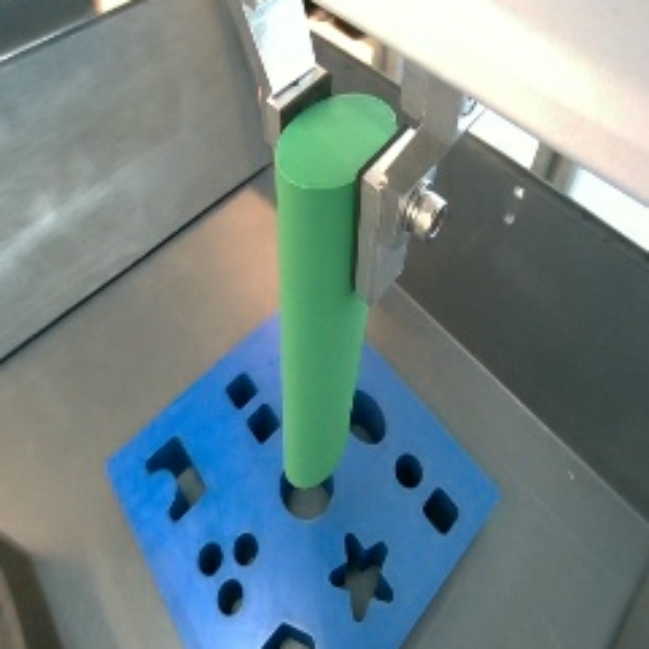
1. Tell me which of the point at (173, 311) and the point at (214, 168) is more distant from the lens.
the point at (214, 168)
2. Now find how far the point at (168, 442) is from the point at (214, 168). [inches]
approx. 12.2 in
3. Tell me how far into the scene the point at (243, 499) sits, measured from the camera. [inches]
approx. 12.9 in
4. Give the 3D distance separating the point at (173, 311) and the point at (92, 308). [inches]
approx. 3.8 in
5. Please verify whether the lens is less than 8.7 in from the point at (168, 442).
no
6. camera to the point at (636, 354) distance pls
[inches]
approx. 13.3 in
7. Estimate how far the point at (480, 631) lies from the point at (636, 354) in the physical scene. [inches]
approx. 8.2 in
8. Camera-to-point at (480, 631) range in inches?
approx. 13.0 in
